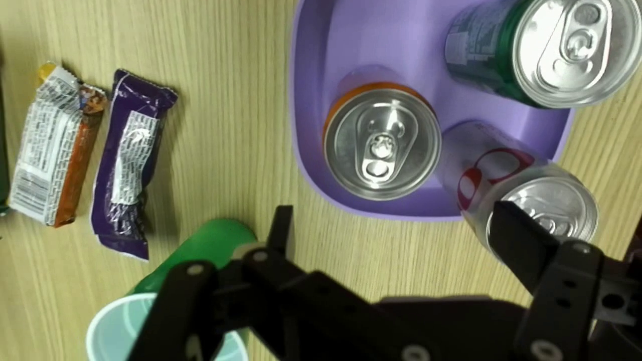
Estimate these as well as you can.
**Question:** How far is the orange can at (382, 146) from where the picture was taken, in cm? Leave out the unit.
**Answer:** 18.2

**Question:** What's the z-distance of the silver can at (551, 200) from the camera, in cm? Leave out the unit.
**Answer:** 17.1

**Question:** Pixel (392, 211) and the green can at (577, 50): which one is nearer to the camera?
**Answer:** green can at (577, 50)

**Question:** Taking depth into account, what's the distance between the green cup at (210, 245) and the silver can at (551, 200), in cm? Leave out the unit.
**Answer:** 21.5

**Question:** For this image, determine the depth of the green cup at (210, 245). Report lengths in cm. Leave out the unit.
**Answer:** 26.8

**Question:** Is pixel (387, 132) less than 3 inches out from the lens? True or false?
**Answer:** False

